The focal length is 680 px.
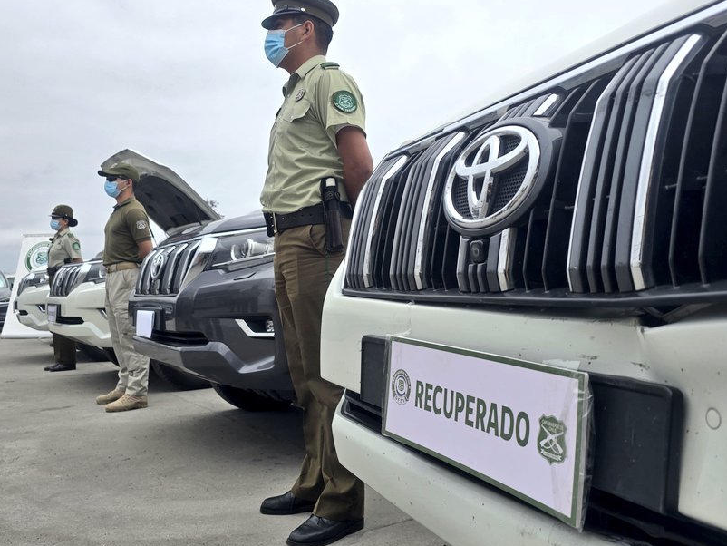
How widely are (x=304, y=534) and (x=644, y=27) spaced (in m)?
1.73

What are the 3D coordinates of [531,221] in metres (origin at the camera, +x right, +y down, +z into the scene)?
(0.27, -0.08, 1.10)

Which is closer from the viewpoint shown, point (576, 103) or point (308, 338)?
point (576, 103)

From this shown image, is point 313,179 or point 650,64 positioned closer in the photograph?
point 650,64

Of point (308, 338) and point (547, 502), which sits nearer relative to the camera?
point (547, 502)

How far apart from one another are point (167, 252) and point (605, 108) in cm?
299

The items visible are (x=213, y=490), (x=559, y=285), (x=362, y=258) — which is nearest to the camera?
(x=559, y=285)

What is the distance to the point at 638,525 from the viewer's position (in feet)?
3.00

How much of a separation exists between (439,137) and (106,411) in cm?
375

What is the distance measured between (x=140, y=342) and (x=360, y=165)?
1.88 metres

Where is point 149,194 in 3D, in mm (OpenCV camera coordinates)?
(-1499, -549, 4767)

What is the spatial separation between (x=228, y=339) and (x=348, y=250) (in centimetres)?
131

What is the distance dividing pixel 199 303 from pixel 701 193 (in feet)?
8.02

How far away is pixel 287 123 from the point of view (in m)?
2.38

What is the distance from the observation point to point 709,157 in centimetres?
87

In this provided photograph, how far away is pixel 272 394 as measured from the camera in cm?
328

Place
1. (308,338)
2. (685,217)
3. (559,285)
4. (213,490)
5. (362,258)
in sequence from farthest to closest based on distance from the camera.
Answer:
(213,490)
(308,338)
(362,258)
(559,285)
(685,217)

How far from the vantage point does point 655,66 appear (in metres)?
0.99

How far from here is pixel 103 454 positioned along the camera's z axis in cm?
339

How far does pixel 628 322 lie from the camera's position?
92 cm

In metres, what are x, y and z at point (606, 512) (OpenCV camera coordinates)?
(0.34, 0.34, 0.95)

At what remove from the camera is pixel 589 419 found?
3.09 ft

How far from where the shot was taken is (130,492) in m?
2.77
